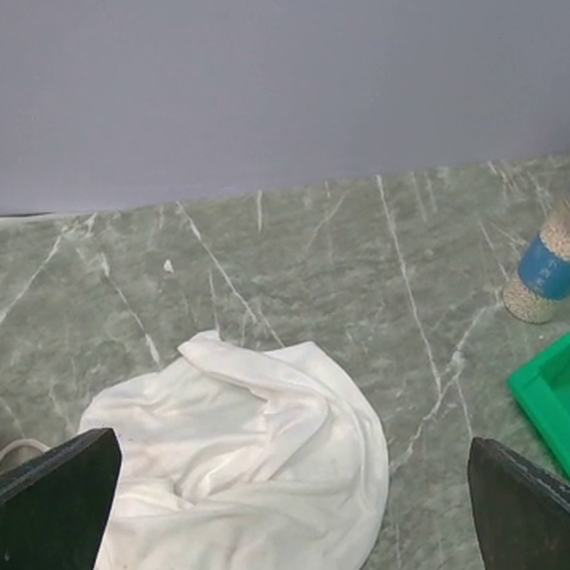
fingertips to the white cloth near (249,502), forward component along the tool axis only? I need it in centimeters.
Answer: 13.7 centimeters
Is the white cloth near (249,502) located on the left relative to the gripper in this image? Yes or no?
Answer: Yes
